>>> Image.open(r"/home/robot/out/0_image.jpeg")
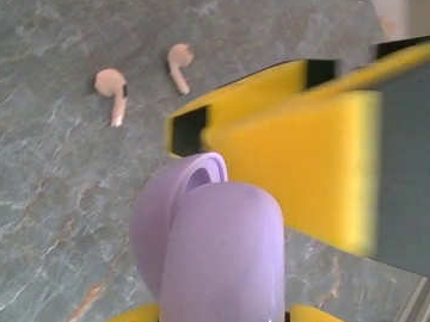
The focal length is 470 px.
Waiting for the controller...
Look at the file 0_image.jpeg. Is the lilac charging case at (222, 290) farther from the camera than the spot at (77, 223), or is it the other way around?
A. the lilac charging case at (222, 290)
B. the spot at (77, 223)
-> B
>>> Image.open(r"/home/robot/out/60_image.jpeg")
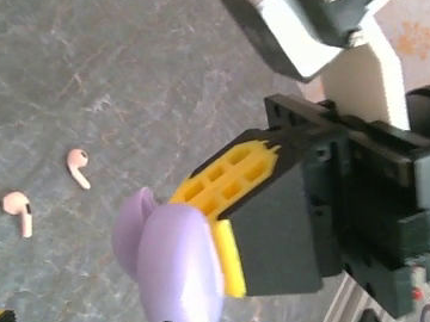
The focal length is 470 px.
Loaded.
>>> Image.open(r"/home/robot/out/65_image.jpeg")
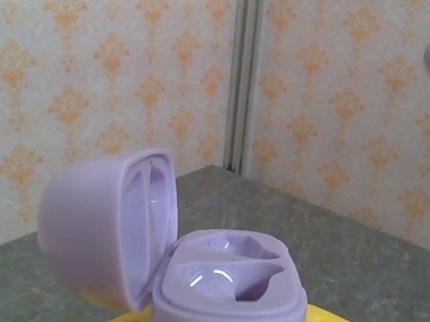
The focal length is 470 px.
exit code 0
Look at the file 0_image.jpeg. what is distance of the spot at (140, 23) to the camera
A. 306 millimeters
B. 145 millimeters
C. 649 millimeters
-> A
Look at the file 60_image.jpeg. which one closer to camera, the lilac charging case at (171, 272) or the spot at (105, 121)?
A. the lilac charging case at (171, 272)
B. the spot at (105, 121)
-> A
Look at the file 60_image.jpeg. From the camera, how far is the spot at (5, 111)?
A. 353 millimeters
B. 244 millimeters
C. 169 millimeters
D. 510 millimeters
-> A
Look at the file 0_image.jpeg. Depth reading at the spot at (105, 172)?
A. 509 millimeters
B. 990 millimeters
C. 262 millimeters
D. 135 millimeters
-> C
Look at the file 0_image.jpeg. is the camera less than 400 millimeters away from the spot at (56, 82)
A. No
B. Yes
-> B
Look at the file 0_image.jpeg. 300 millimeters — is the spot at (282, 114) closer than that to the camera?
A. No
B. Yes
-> B
